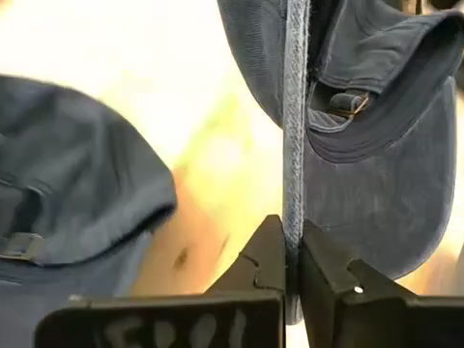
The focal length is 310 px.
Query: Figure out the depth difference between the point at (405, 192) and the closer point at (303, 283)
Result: 78 mm
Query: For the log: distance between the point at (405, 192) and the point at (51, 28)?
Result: 354 mm
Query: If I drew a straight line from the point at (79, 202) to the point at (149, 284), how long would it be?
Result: 85 mm
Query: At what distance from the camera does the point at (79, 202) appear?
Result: 254 mm
